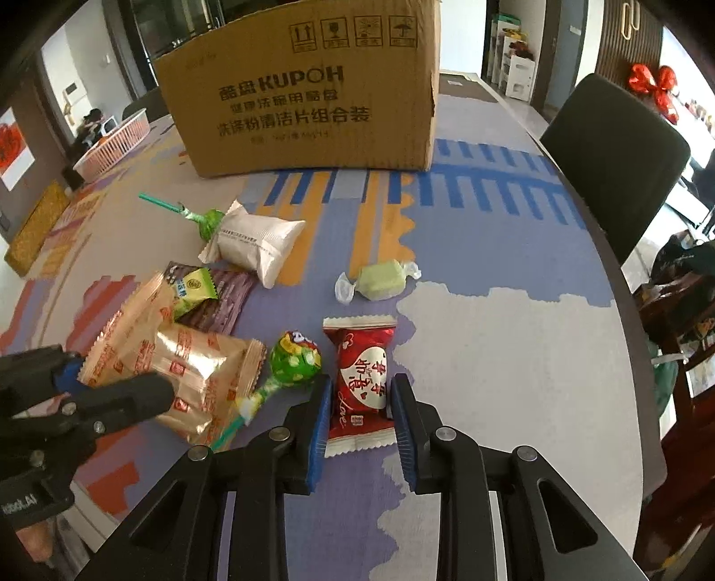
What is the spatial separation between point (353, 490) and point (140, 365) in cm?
11.0

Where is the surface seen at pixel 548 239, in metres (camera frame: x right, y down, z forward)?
(0.140, -0.052, 0.168)

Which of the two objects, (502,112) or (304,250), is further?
(502,112)

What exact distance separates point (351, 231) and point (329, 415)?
4.83 inches

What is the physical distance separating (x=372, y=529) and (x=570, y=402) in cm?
12.3

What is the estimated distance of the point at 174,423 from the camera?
104mm

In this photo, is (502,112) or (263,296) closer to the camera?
(263,296)

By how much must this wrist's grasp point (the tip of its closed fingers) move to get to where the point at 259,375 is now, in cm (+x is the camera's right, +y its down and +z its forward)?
(-5.4, -0.1, 0.4)

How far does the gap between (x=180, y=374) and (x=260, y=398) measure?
0.040m

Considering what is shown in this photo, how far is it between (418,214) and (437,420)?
0.146 metres

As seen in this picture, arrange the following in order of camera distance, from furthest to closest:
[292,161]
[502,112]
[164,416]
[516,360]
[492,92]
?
[492,92], [502,112], [292,161], [516,360], [164,416]

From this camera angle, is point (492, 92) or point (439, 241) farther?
point (492, 92)

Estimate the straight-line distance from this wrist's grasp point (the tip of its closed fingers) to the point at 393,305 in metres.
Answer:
0.047

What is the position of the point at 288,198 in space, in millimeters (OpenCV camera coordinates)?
(-59, -89, 206)

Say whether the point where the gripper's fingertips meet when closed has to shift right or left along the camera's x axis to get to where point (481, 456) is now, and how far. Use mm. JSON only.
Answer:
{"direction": "right", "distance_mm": 32}

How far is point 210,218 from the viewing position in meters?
0.172

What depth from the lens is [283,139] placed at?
7.57 inches

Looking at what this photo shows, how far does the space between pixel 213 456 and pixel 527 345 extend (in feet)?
0.509

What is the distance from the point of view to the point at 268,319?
0.153m

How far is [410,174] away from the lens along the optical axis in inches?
8.26

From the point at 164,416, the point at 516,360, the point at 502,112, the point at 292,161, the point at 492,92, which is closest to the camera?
the point at 164,416

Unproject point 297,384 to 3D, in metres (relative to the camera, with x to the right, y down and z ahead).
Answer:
(-0.030, 0.036, 0.123)

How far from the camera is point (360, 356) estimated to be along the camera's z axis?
117 millimetres

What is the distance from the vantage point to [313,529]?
9.6 centimetres

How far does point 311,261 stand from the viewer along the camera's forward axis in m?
0.171

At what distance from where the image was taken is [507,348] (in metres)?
0.134

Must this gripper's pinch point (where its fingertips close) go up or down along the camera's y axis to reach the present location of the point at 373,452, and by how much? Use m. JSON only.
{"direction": "down", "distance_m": 0.030}
